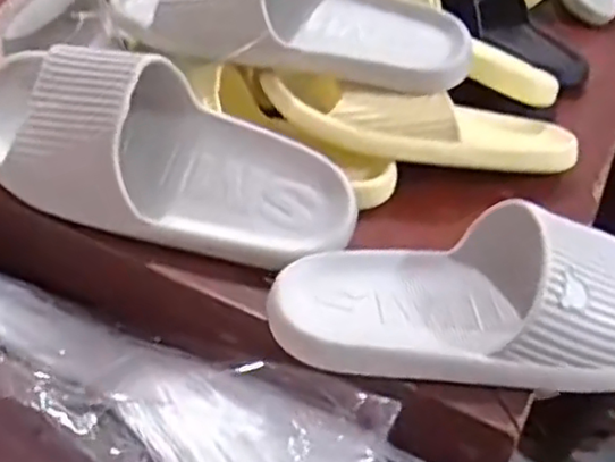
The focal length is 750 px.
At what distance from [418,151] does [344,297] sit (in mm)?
162

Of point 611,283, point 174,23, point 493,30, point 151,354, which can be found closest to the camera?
point 611,283

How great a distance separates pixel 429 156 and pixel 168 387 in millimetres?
262

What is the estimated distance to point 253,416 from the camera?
0.474 meters

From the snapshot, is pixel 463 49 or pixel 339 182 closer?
pixel 339 182

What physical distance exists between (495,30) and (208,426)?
558mm

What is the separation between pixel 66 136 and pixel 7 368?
159 mm

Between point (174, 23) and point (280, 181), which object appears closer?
point (280, 181)

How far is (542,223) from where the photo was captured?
459mm

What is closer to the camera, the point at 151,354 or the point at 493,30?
the point at 151,354

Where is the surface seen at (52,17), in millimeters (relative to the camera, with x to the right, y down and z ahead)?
(-240, -201, 689)

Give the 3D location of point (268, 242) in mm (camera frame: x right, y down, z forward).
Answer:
(-27, 8, 509)

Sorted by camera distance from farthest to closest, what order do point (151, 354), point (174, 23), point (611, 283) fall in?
point (174, 23) → point (151, 354) → point (611, 283)

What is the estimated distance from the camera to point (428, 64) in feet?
1.930

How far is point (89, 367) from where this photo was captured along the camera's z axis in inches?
19.70

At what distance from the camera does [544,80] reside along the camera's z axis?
0.689 m

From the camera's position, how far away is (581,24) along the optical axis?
919mm

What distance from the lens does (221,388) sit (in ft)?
1.603

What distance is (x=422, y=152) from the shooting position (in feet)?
1.909

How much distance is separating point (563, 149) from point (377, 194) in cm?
16.8

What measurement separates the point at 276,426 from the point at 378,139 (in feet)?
0.757

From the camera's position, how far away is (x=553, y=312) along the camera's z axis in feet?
1.444

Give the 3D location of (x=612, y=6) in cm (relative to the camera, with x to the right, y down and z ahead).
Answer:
(38.0, -28.0, 93.8)
